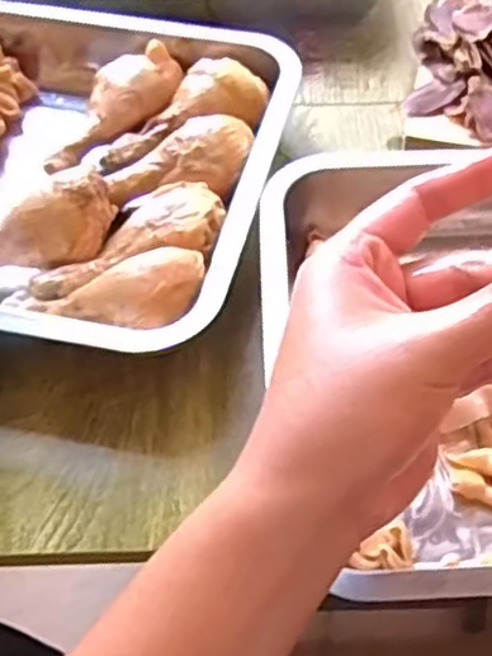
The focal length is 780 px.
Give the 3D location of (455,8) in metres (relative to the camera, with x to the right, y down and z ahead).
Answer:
(0.146, -0.219, 0.554)

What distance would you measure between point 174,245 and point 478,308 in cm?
21.2

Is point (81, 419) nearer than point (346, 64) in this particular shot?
Yes

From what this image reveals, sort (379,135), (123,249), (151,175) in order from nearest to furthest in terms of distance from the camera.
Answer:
(123,249)
(151,175)
(379,135)

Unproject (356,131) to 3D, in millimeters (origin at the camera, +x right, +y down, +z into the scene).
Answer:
(76, -132, 542)

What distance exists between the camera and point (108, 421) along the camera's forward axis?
46.0 centimetres

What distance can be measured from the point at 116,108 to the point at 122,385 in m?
0.179

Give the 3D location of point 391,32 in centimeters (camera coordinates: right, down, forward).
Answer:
(11.1, -22.2, 61.2)

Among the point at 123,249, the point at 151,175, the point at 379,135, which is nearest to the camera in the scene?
the point at 123,249

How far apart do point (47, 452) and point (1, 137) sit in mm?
229

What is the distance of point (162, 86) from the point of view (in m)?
0.524

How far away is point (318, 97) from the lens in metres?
0.562

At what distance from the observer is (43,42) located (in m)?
0.597

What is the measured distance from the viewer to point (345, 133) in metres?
0.539

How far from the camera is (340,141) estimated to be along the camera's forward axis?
21.15 inches

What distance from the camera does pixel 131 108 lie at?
1.704 feet

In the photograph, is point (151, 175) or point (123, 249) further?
point (151, 175)

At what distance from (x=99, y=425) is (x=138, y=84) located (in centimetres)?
21.8

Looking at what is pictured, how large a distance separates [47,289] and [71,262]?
23 millimetres

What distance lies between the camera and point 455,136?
0.504m

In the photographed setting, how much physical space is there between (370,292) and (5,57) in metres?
0.393

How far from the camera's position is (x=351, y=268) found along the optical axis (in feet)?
0.922
